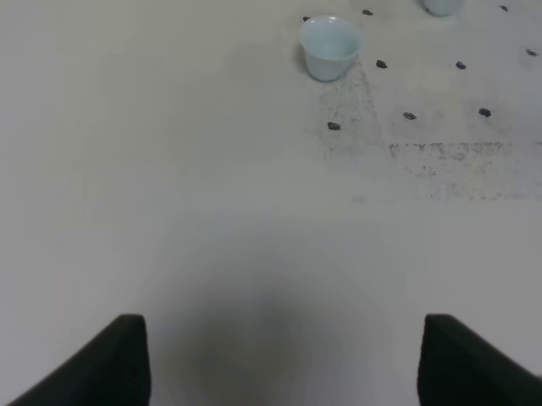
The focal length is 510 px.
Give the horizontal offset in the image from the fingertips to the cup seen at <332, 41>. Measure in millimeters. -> Looks like 51 millimeters to the right.
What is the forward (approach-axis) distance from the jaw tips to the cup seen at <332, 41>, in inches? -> 15.5 inches or so.
